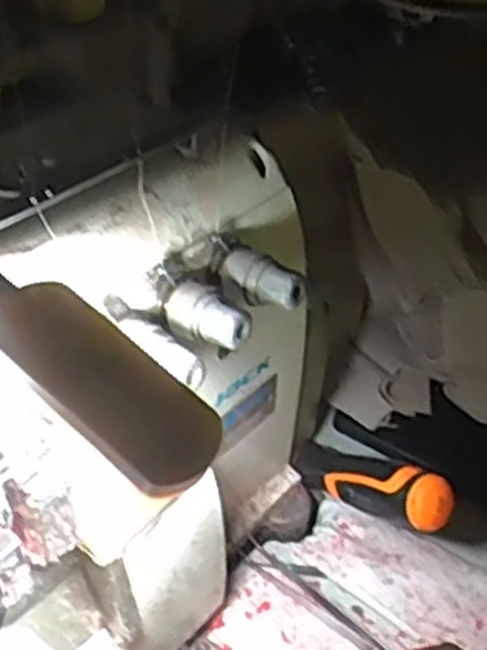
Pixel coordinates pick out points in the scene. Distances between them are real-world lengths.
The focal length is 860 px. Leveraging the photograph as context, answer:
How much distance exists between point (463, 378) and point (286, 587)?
197 mm

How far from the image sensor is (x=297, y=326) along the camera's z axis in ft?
1.449

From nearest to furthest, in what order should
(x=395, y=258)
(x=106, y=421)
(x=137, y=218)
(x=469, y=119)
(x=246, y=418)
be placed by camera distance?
(x=106, y=421) < (x=137, y=218) < (x=246, y=418) < (x=395, y=258) < (x=469, y=119)

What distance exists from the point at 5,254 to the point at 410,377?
33.9 centimetres

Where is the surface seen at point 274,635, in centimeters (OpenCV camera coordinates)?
(1.5, 15.8, 43.7)

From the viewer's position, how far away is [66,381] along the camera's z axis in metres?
0.242

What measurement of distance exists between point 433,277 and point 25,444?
14.47 inches

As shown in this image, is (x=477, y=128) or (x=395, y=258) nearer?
(x=395, y=258)

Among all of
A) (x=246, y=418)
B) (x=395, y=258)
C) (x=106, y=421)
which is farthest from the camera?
(x=395, y=258)

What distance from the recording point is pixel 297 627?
440 mm

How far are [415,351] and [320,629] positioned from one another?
0.209 meters

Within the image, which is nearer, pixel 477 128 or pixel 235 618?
pixel 235 618

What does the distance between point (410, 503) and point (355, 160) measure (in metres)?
0.266

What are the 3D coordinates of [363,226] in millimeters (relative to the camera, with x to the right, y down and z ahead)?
(81, -66, 592)

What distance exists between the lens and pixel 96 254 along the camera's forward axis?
32.0 cm

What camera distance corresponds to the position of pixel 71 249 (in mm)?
313

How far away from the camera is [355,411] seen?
1.837ft

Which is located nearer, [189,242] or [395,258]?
[189,242]

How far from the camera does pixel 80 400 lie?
0.241 m

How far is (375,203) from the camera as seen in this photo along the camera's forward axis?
0.595 m

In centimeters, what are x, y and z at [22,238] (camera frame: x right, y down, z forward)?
(-7.9, -3.0, 30.3)

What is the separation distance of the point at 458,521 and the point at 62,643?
0.260m

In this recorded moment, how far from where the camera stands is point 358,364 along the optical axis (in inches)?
22.87
